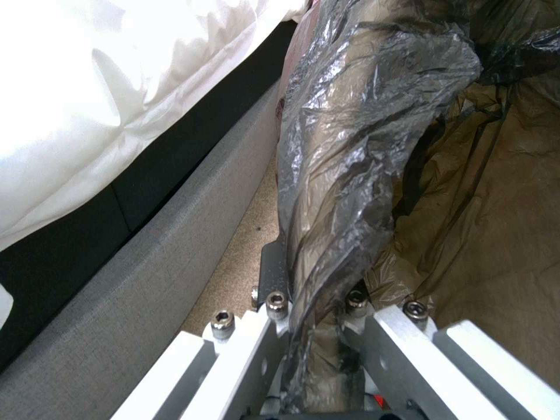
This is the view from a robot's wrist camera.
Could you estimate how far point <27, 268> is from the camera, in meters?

0.304

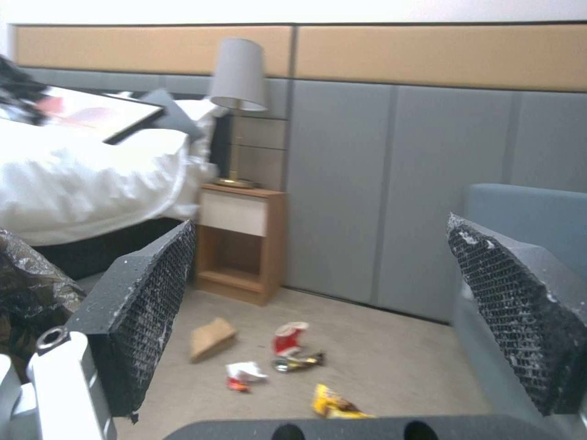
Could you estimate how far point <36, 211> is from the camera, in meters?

0.745

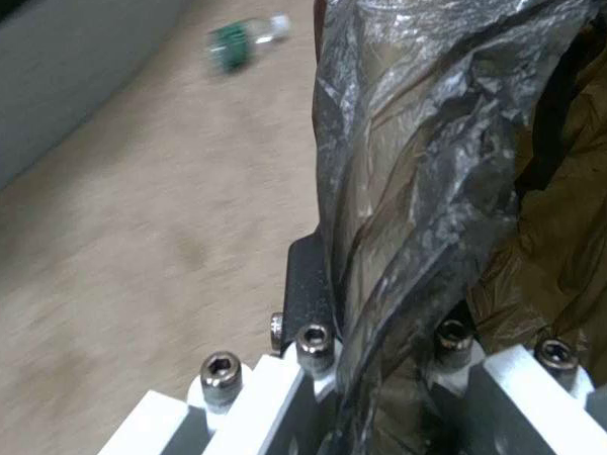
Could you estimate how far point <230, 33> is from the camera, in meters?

0.924

